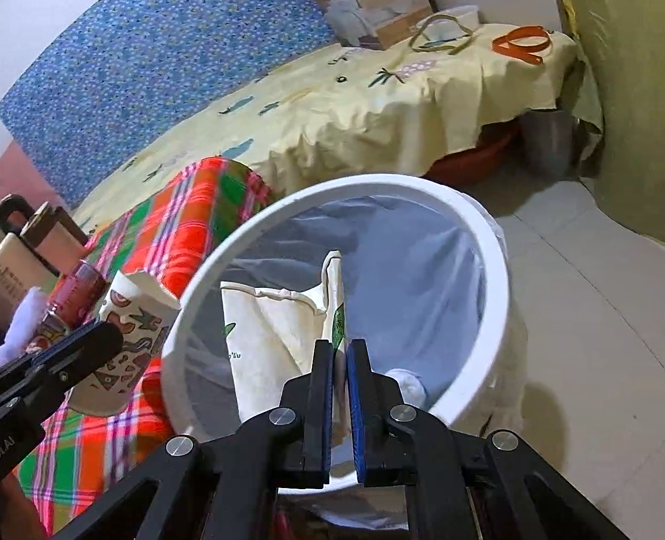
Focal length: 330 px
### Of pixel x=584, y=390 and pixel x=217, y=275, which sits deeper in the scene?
pixel x=584, y=390

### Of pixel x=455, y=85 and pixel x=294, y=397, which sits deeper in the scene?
pixel x=455, y=85

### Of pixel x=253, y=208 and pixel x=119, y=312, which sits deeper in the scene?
pixel x=253, y=208

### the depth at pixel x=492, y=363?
127 mm

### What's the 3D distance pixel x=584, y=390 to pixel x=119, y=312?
726 mm

